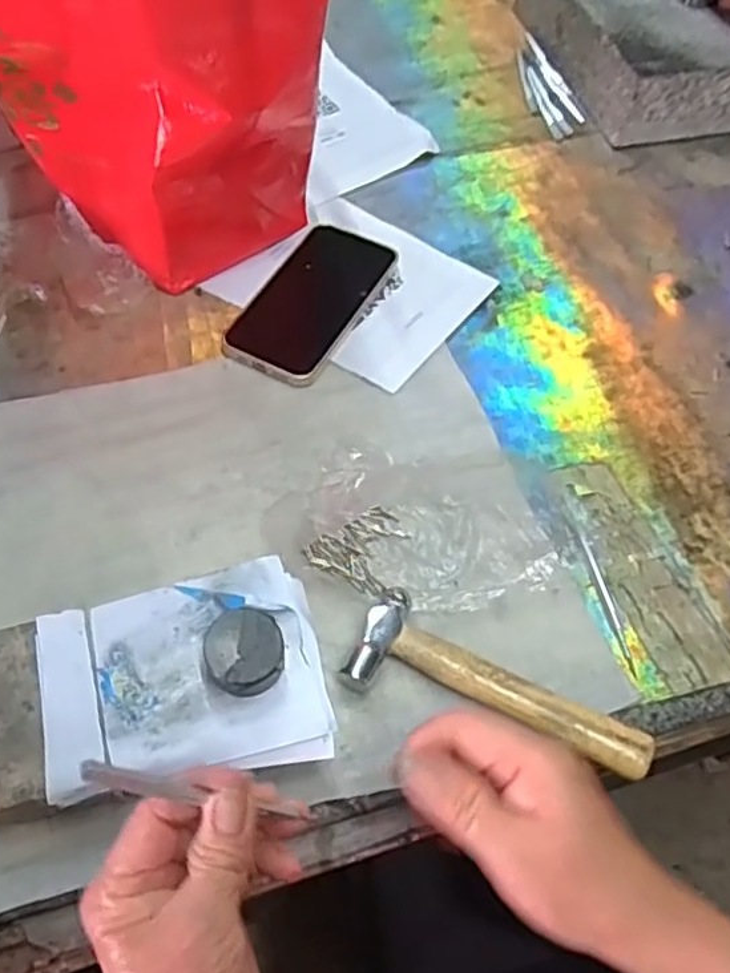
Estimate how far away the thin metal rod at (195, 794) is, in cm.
29.5
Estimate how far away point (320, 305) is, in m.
0.558
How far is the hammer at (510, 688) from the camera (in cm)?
41.3
